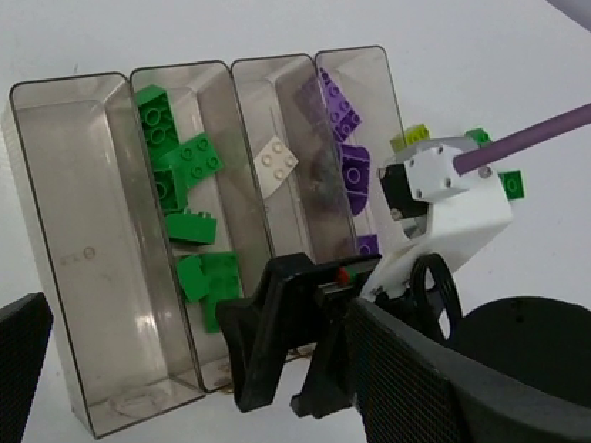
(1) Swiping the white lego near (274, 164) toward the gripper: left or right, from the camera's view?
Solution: Left
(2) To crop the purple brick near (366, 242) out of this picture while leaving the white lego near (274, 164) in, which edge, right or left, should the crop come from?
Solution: Right
